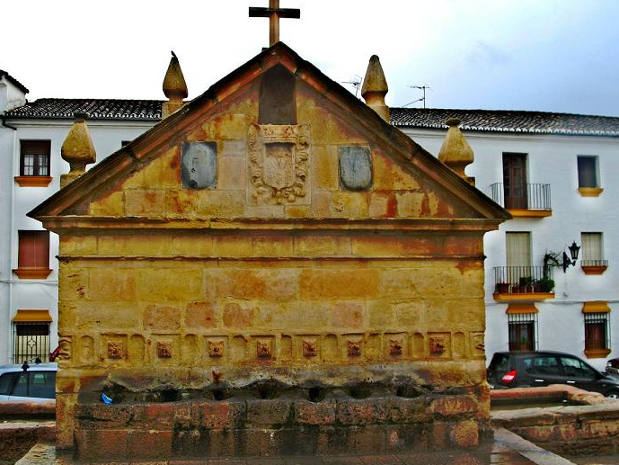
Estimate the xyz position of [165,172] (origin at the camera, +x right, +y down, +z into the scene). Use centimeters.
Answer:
(-160, -67, 734)

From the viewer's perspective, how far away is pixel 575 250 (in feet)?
76.4

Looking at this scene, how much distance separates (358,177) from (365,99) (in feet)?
4.14

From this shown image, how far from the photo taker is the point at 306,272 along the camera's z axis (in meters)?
7.60

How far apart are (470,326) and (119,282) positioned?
4065 mm

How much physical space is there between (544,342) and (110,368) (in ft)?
63.2

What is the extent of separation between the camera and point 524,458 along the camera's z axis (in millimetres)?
7150

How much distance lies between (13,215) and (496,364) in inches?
613

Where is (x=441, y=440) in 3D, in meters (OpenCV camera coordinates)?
(1.47, 2.31, 7.45)

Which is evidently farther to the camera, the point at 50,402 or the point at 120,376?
the point at 50,402

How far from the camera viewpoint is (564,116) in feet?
88.3

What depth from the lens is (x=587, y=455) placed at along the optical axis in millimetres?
9166

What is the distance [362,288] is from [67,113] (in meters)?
17.2

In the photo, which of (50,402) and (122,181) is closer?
(122,181)

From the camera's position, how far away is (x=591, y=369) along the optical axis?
679 inches

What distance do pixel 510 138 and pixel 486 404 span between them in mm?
17500

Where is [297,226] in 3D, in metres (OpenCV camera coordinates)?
(-0.13, -0.07, 7.51)

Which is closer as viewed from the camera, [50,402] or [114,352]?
[114,352]

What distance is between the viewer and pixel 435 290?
781cm

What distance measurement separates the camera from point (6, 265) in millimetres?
21300

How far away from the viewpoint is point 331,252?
25.0 ft
